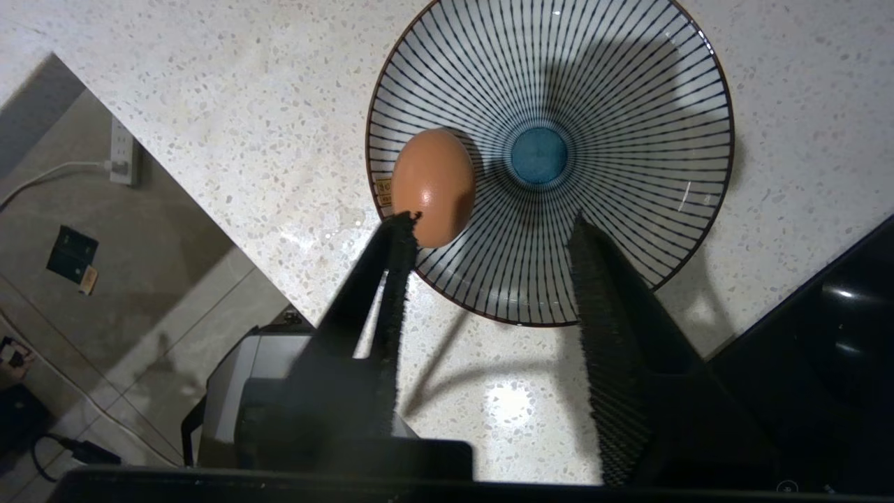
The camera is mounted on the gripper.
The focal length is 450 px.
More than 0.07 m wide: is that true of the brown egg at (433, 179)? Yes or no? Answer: No
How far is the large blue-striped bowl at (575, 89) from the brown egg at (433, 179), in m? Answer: They're about 0.093 m apart.
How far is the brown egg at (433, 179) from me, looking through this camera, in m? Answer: I'd estimate 0.219 m.
